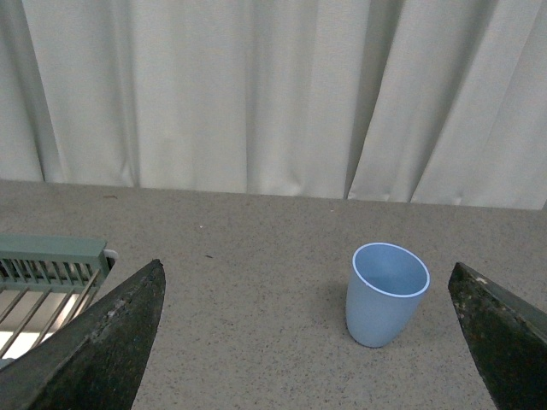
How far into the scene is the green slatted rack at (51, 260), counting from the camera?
49.0cm
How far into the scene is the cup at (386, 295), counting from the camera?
32.5cm
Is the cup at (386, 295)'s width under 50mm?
Nope
